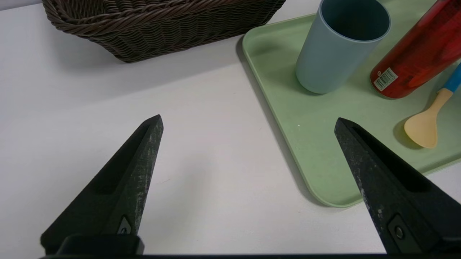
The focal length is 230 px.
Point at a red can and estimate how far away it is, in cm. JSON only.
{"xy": [426, 50], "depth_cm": 23.7}
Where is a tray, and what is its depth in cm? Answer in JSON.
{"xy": [306, 112], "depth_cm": 29.8}
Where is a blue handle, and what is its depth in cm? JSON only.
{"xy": [453, 82], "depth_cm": 30.4}
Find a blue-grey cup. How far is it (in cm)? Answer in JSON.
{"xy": [351, 24], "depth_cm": 26.1}
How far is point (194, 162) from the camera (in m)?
0.270
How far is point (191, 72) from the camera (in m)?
0.321
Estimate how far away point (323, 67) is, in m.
0.258
